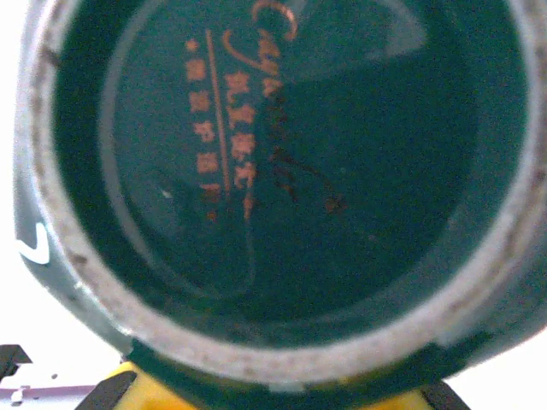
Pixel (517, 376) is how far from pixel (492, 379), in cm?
2.4 cm
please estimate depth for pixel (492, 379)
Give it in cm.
34.8 cm
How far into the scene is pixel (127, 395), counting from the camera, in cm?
5.6 cm
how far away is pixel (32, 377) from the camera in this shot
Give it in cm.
29.8 cm
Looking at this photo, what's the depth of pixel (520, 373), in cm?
33.3 cm
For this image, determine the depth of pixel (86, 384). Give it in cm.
30.1 cm
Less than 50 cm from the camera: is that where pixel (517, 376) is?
yes
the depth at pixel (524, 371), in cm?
33.1 cm
